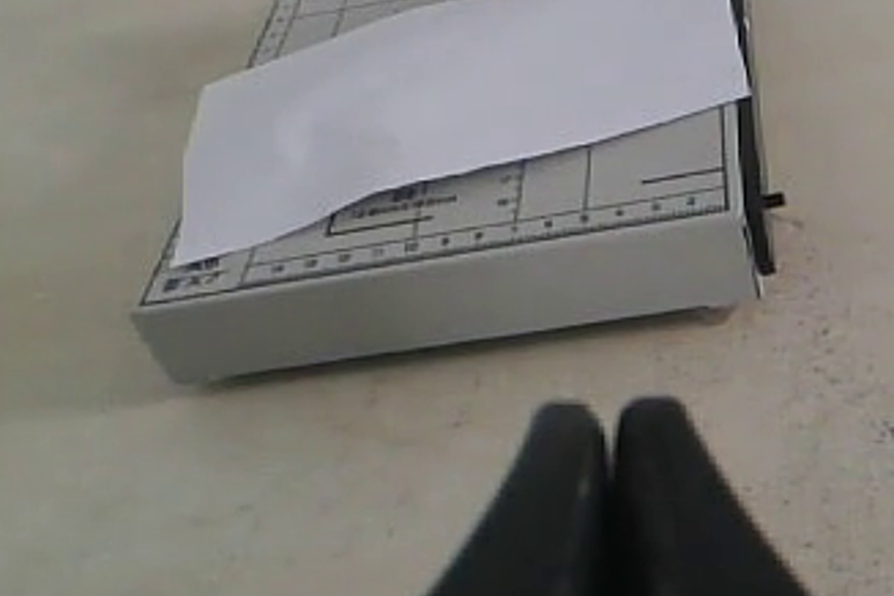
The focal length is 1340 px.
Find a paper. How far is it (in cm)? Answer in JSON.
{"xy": [460, 86], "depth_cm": 43.4}
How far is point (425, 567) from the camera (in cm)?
33.8
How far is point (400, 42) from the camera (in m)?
0.469
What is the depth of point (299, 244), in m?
0.392
